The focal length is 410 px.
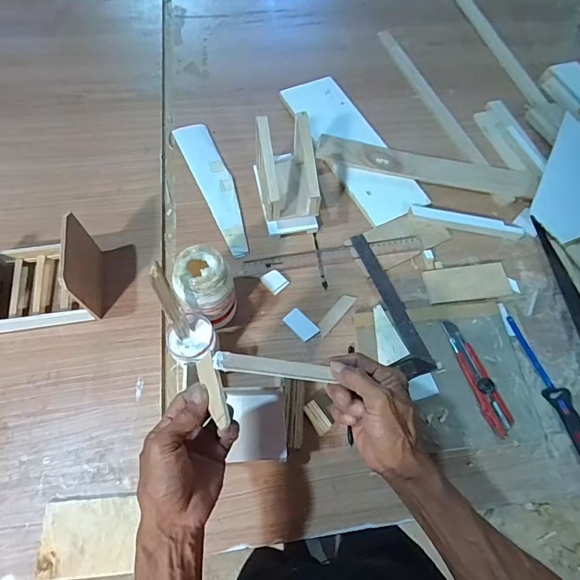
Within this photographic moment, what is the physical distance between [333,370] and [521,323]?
40.0 cm

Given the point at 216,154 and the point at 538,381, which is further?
the point at 216,154

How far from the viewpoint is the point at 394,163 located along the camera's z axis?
29.35 inches

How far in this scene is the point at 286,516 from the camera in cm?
51.5

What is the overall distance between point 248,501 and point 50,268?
0.453 metres

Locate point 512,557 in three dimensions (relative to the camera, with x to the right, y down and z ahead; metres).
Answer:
(0.183, 0.220, 0.334)

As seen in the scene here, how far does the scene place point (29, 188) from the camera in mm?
718

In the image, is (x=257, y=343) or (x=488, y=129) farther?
(x=488, y=129)

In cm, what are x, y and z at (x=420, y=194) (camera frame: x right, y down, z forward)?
(23.6, -17.1, 73.1)

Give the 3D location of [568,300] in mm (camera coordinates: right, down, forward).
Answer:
(453, 17, 660)

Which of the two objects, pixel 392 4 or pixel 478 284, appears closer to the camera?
pixel 478 284

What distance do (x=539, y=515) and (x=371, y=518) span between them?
3.321 feet

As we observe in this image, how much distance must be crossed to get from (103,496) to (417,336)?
0.477 meters

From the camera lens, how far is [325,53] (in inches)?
35.75

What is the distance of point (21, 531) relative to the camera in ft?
1.606

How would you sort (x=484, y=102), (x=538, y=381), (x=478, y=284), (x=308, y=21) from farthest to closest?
(x=308, y=21), (x=484, y=102), (x=478, y=284), (x=538, y=381)

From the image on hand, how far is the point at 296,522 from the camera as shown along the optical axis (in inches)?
20.18

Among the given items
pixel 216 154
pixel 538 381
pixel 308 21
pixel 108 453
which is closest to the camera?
pixel 108 453

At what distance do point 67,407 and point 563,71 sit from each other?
43.48 inches

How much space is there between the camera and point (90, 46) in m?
0.885

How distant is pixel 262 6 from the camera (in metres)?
0.962

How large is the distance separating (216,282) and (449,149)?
55.3 centimetres

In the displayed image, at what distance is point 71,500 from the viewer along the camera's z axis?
505 mm
